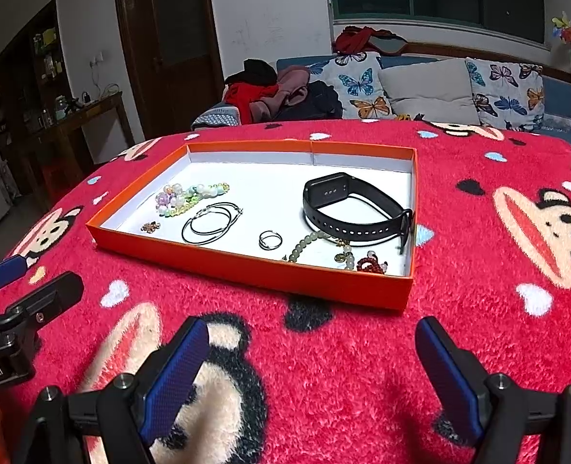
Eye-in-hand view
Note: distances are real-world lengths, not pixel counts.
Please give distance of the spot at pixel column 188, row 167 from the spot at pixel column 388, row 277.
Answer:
Somewhere around 32.7 centimeters.
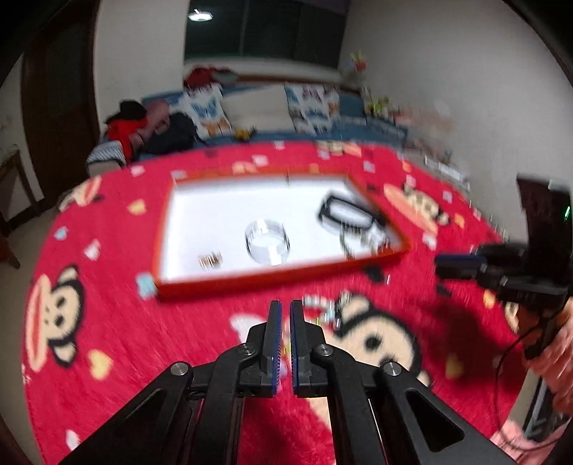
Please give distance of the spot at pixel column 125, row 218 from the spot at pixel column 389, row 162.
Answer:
Somewhere around 63.6 centimeters.
